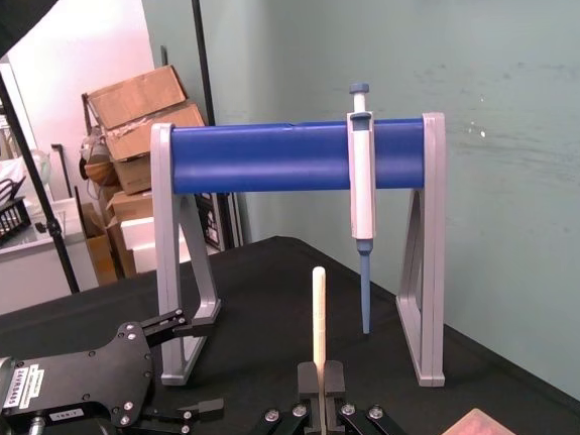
- Going by depth from the camera, is the surface at column 286, row 399 the nearer one relative to the surface at column 207, row 324? (yes/no)
- no
- Can you measure the surface at column 69, row 185 to the surface at column 207, row 324? Tell me briefly.
- They're about 228.3 cm apart.
- depth from camera for the surface at column 478, row 92
Tell me briefly.
- 68.8 cm from the camera.
